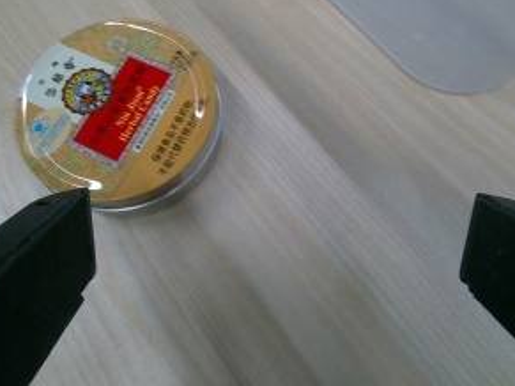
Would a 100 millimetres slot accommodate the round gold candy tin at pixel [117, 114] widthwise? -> Yep
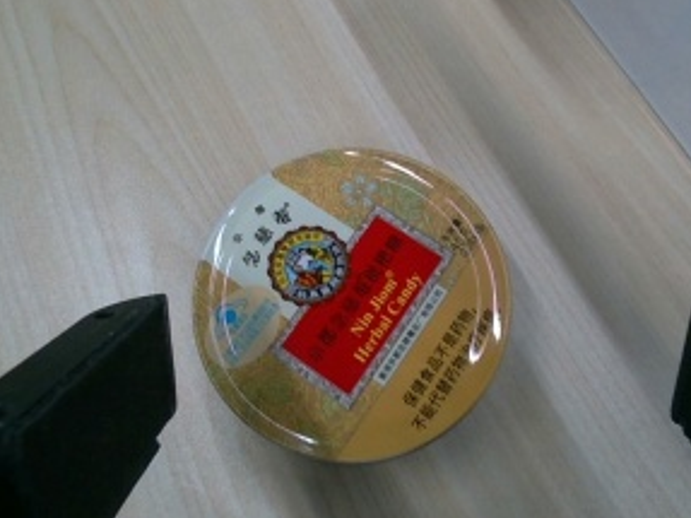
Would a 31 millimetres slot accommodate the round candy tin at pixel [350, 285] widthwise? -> Nope
